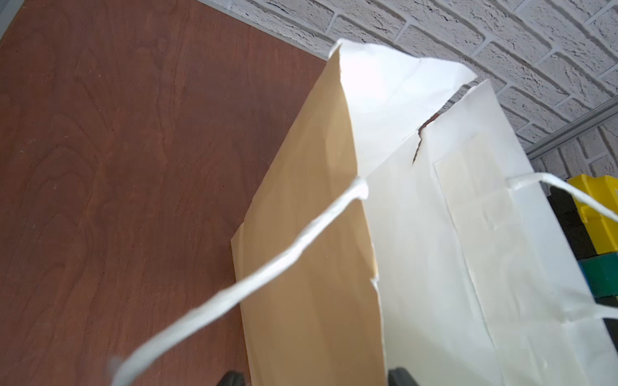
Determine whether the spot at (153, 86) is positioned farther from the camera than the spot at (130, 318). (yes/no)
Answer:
Yes
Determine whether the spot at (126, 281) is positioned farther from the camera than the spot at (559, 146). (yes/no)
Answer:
No
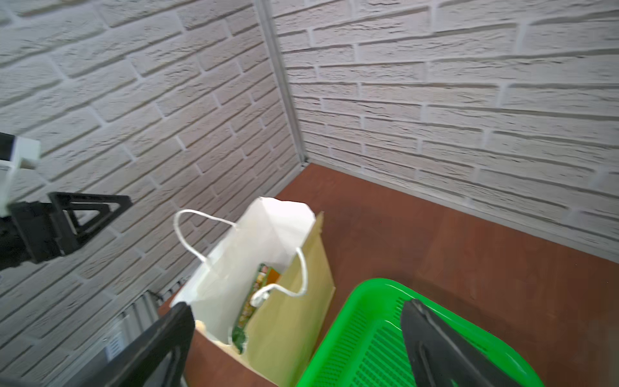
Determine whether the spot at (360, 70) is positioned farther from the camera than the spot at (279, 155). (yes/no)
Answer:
No
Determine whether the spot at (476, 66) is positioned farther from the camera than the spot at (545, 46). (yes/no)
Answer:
Yes
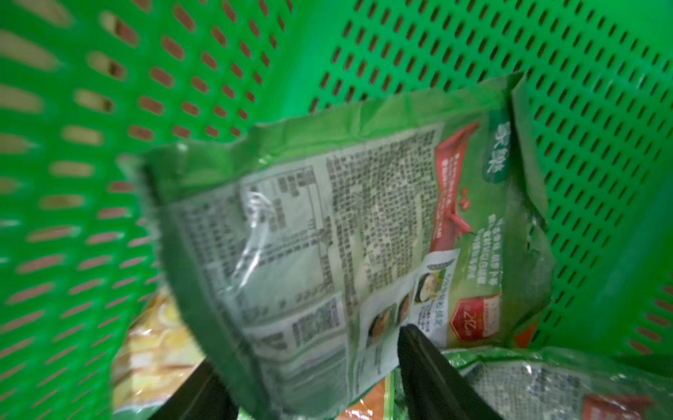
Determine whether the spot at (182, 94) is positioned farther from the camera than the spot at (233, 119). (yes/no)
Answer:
No
